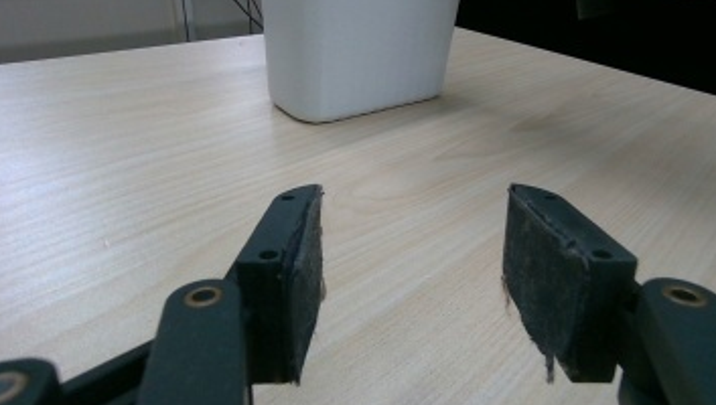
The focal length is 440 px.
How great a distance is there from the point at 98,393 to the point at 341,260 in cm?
13.5

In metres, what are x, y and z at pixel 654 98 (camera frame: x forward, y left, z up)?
(0.417, -0.295, 0.104)

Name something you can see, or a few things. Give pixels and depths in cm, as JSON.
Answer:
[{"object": "holder", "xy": [360, 29], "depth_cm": 28.7}]

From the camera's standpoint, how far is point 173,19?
1556mm

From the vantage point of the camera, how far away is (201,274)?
0.603 ft

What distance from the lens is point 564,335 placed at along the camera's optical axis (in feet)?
0.249

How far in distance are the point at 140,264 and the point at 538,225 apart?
0.163m

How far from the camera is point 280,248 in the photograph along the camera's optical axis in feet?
0.251

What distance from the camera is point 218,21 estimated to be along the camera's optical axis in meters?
1.642

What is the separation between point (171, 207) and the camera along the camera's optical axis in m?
0.222

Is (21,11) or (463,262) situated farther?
(21,11)

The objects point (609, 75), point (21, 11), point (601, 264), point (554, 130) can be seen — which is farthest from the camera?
point (21, 11)

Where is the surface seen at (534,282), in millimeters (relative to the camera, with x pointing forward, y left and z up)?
(88, -36, -16)

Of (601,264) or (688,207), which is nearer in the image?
(601,264)

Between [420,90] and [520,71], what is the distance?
0.173 meters

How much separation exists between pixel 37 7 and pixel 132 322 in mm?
1554

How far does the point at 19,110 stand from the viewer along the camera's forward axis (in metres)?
0.305

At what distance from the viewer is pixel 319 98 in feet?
0.985
